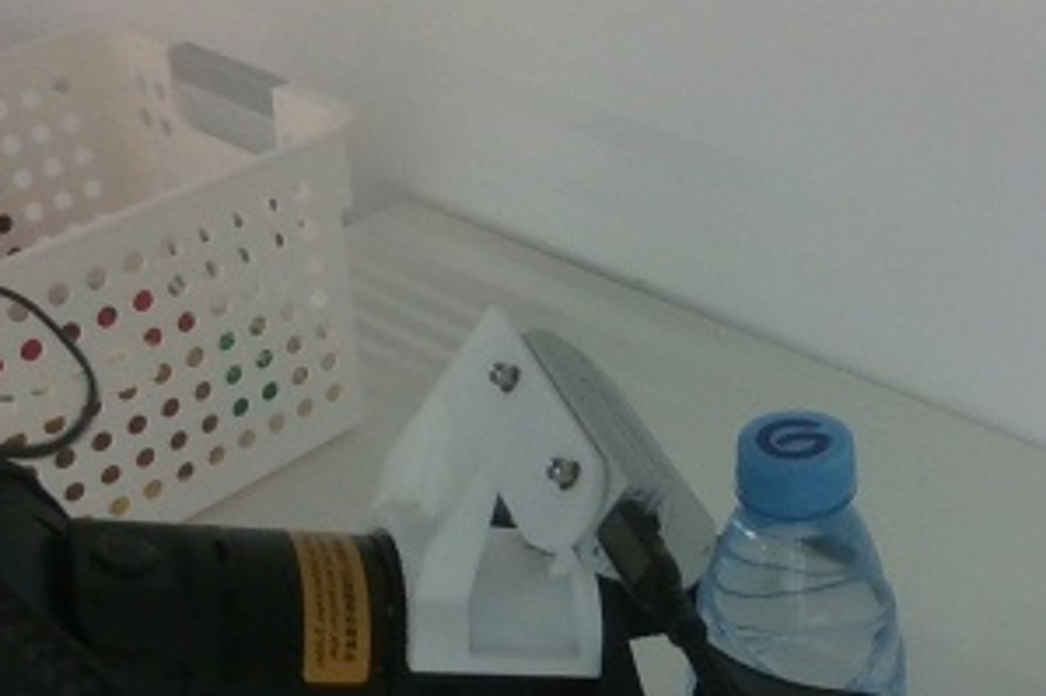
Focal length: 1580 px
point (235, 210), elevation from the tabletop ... 13 centimeters
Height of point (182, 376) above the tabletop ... 7 centimeters
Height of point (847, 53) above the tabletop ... 15 centimeters
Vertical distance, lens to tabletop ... 40 centimeters
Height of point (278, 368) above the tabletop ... 5 centimeters
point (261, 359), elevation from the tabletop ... 6 centimeters
